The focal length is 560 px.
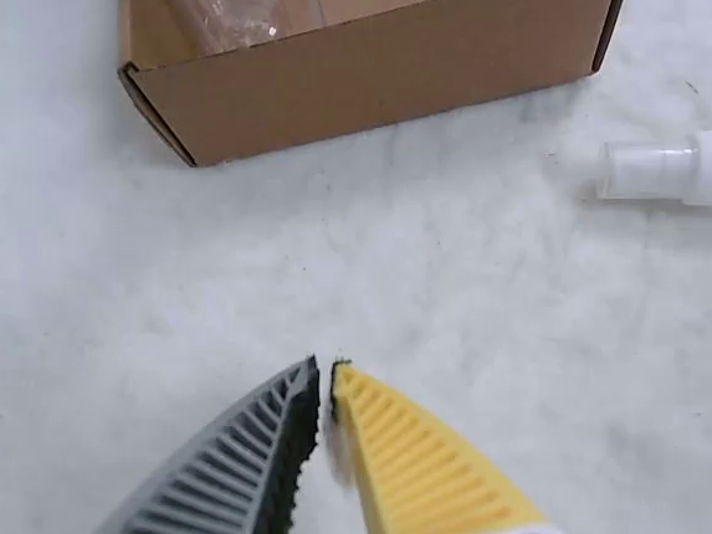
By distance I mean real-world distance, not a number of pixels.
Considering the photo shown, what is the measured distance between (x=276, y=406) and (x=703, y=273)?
0.451ft

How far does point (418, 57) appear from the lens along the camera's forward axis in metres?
0.184

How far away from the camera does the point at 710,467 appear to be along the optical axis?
5.91 inches

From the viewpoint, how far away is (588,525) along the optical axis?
0.149 metres

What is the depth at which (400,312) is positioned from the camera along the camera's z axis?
182 millimetres

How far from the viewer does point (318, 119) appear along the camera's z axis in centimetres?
20.4

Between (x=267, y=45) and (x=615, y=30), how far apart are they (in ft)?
0.443

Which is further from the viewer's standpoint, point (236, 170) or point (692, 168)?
point (236, 170)

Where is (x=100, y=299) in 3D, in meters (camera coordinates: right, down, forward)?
(-0.092, 0.012, 0.202)

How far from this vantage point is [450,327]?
6.99 inches

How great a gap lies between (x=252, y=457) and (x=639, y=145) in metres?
0.154

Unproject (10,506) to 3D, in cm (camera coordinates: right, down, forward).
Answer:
(-10.8, 7.5, 17.5)

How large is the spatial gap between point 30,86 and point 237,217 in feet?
0.422

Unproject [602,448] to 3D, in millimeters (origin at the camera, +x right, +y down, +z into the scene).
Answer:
(68, 51, 156)

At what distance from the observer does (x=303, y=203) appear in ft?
0.675

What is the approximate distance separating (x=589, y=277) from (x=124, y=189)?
6.83 inches

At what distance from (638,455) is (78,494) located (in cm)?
16.5

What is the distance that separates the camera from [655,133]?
0.194 m

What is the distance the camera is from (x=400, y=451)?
0.335 feet
